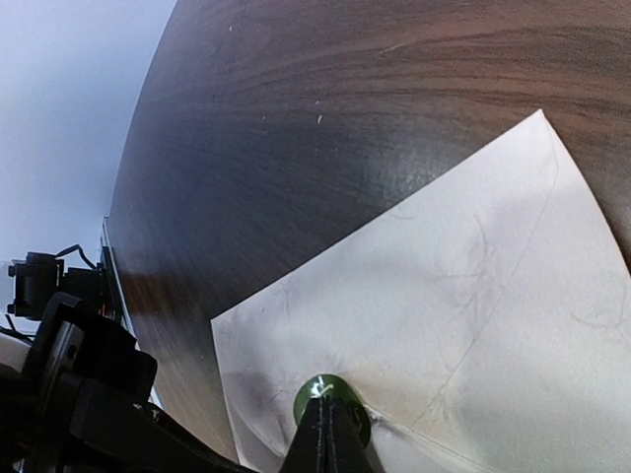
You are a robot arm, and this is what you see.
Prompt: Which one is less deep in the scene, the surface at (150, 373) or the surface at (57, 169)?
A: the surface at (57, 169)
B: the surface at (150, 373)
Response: B

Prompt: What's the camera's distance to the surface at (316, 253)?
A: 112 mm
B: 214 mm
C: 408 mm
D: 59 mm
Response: A

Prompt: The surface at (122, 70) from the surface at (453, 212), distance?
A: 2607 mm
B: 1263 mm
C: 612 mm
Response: C

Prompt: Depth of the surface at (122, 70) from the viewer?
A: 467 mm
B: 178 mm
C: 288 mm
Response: A

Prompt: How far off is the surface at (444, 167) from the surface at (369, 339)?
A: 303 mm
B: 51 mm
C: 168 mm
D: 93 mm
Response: B

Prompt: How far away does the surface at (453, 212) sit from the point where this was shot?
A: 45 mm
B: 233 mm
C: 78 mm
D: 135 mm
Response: C

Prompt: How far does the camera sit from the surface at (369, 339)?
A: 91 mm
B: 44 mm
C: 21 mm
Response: A

